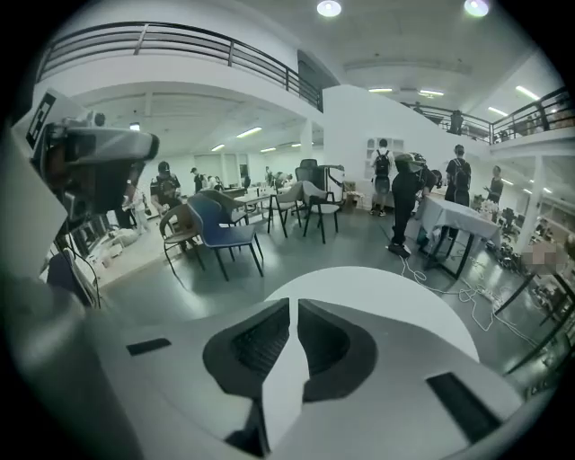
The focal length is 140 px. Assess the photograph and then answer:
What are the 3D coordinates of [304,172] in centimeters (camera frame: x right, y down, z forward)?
(27.9, -119.5, 258.1)

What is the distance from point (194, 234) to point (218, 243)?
508 mm

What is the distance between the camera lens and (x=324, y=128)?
3.921 metres

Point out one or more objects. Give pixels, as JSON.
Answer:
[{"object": "table", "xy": [386, 297]}]

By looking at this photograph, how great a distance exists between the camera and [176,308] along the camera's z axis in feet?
3.095

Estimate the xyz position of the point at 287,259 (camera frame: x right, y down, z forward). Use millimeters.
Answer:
(-38, 336, 1648)

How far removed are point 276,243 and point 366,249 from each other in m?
1.314

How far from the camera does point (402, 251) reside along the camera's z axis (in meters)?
1.581

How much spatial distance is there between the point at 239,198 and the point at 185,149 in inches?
175.90

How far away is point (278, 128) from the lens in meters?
4.324

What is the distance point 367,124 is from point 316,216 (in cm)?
326.0

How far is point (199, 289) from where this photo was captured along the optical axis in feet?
3.881

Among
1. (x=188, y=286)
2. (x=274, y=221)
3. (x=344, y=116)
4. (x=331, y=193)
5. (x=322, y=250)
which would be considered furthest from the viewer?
(x=344, y=116)

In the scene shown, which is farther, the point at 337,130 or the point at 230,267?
the point at 337,130

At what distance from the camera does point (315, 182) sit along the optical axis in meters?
2.770

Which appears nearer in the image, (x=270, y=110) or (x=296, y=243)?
(x=296, y=243)

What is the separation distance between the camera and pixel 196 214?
93.1cm

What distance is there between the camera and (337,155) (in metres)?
3.994
